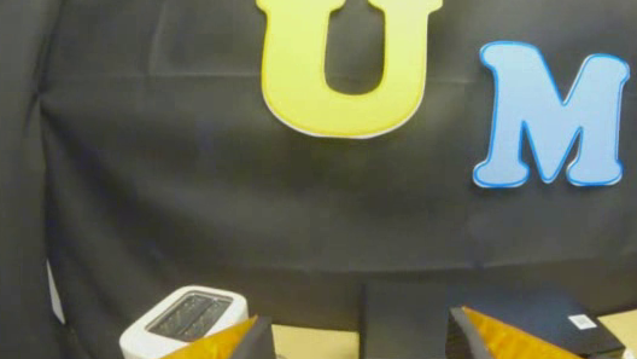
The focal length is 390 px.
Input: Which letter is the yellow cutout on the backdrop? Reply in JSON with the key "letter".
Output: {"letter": "U"}
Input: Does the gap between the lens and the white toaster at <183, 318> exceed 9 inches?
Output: Yes.
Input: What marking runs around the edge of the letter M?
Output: A darker blue outline runs around its edge.
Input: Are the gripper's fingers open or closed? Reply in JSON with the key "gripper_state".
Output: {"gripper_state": "open"}
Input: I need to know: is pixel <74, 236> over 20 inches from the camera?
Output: Yes.
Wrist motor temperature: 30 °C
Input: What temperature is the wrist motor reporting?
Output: The wrist motor is reporting 30 °C.
